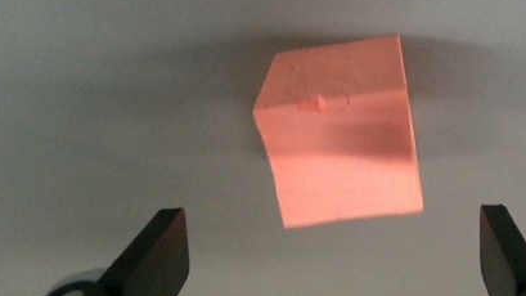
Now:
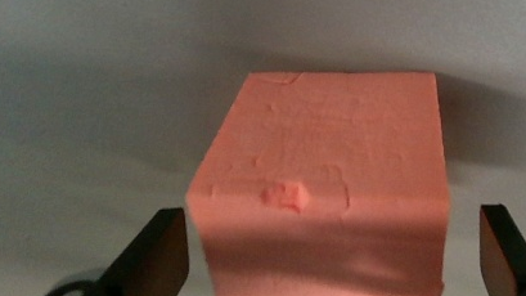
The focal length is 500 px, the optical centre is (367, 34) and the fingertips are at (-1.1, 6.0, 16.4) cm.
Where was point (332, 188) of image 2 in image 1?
[338, 95]
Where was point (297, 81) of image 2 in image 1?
[309, 51]
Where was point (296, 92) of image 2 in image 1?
[309, 56]
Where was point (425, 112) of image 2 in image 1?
[392, 54]
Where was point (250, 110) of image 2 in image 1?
[281, 69]
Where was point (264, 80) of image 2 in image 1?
[287, 54]
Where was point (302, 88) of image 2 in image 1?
[313, 54]
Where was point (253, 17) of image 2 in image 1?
[276, 11]
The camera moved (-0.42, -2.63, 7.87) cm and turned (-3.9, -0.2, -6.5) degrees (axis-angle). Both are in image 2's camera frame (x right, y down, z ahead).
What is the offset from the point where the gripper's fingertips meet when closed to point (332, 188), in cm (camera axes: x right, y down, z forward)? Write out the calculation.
Match in image 1: (338, 95)
Lens distortion: small
With the camera's turn undone = (338, 95) rotated by (3.9, 0.2, 6.5) degrees = (335, 57)
Parallax in y = 57 - 188 = -131 px
Pixels from centre = 57 - 34 = 23 px
Depth = (focal length * move down - pixels from centre * move ahead) / parallax = (500 * (-2.63) - 23 * 7.87) / (-131) = (-1315 - 181.01) / (-131) = -1496.01 / (-131) = 11.4 cm
Right of the camera = (x - centre x) * depth / focal length = (332 - 367) * 11.4 / 500 = -0.8 cm
Down from the camera = (y - centre y) * depth / focal length = (188 - 34) * 11.4 / 500 = 3.5 cm
From the fingertips = (right, down, depth) - fingertips = (-0.8, 3.5, 11.4) - (-1.1, 6.0, 16.4) = (0.3, -2.5, -5.0) cm
If I closed now, would that point be between the fingertips? no
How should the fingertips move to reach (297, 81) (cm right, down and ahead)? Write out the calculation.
Match in image 1: (309, 51)
Lens distortion: small
With the camera's turn undone = (309, 51) rotated by (3.9, 0.2, 6.5) degrees = (311, 10)
Parallax in y = 10 - 81 = -71 px
Pixels from centre = 10 - 34 = -24 px
Depth = (focal length * move down - pixels from centre * move ahead) / parallax = (500 * (-2.63) - (-24) * 7.87) / (-71) = (-1315 - (-188.88)) / (-71) = -1126.12 / (-71) = 15.9 cm
Right of the camera = (x - centre x) * depth / focal length = (297 - 367) * 15.9 / 500 = -2.2 cm
Down from the camera = (y - centre y) * depth / focal length = (81 - 34) * 15.9 / 500 = 1.5 cm
From the fingertips = (right, down, depth) - fingertips = (-2.2, 1.5, 15.9) - (-1.1, 6.0, 16.4) = (-1.1, -4.5, -0.5) cm
If I closed now, would that point be between the fingertips? no
